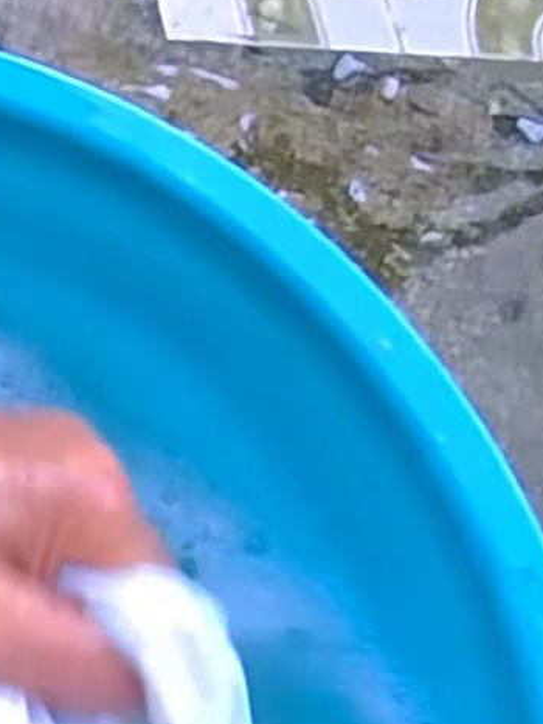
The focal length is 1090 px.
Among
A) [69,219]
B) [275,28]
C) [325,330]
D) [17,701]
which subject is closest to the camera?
[17,701]

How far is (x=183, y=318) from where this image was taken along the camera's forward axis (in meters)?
0.35

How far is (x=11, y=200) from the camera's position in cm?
35.4

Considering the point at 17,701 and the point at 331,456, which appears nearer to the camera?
the point at 17,701

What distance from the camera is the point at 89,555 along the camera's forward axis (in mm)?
272

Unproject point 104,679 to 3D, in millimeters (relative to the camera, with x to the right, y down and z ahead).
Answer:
(-41, 79, 267)

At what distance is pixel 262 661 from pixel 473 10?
49.0 cm

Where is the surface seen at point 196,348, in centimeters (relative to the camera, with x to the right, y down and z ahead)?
(-2.5, -0.4, 35.8)

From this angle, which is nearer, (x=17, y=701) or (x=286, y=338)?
(x=17, y=701)

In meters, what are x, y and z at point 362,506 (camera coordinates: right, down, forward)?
(0.027, 0.043, 0.326)

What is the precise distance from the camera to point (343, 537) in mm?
333

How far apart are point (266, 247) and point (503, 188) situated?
1.136ft

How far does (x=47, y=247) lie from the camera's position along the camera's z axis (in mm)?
362

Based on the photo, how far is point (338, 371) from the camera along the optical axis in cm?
32.0

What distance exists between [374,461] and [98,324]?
0.11 meters

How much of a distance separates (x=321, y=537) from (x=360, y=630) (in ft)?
0.10

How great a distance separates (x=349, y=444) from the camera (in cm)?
32.4

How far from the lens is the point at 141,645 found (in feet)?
0.86

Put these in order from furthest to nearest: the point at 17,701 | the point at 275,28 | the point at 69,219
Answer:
the point at 275,28
the point at 69,219
the point at 17,701

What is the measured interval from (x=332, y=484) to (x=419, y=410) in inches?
1.78

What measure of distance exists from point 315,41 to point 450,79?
3.41 inches

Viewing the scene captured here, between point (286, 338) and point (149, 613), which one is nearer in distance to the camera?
point (149, 613)

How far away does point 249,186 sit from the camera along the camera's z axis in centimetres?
32.8
